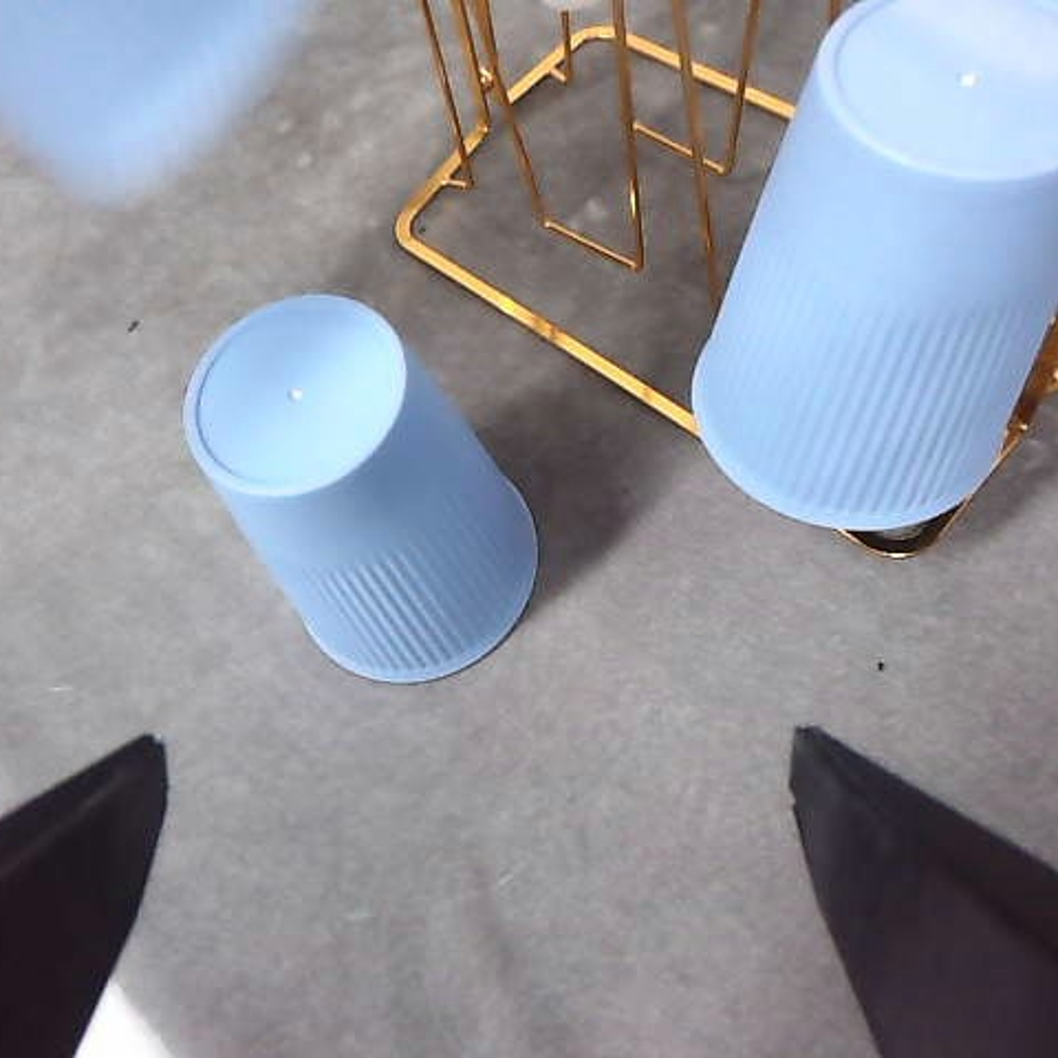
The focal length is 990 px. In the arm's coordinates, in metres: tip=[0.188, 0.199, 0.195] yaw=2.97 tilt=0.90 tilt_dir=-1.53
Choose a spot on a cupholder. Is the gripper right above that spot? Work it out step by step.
Cupholder: pixel (514, 296)
Going straight down, the gripper lands at: (640, 933)
Offset right in the image ≈ -0.028 m
Offset up in the image ≈ 0.216 m
Image right, in the arm's axes = (cos(yaw), sin(yaw)) = (cos(2.97), sin(2.97)) = (-0.985, 0.171)
Image up, in the arm's axes = (-sin(yaw), cos(yaw)) = (-0.171, -0.985)
Move = offset right × image right + offset up × image up = -0.028 × (-0.985, 0.171) + 0.216 × (-0.171, -0.985) = (-0.009, -0.218) m
Target = tip + move = (0.188, 0.199) + (-0.009, -0.218) = (0.179, -0.019) m
Distance to move = √((-0.009)² + (-0.218)²) = 0.218 m
Lined up (within 0.02 m)? 0.218 ≥ 0.02, so no
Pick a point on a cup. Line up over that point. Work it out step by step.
Cup: pixel (353, 483)
Going straight down, the gripper lands at: (640, 933)
Offset right in the image ≈ -0.047 m
Offset up in the image ≈ 0.084 m
Image right, in the arm's axes = (cos(yaw), sin(yaw)) = (cos(2.97), sin(2.97)) = (-0.985, 0.171)
Image up, in the arm's axes = (-sin(yaw), cos(yaw)) = (-0.171, -0.985)
Move = offset right × image right + offset up × image up = -0.047 × (-0.985, 0.171) + 0.084 × (-0.171, -0.985) = (0.032, -0.091) m
Target = tip + move = (0.188, 0.199) + (0.032, -0.091) = (0.220, 0.108) m
Distance to move = √(0.032² + (-0.091)²) = 0.096 m
Lined up before moving (within 0.02 m)? 0.096 ≥ 0.02, so no
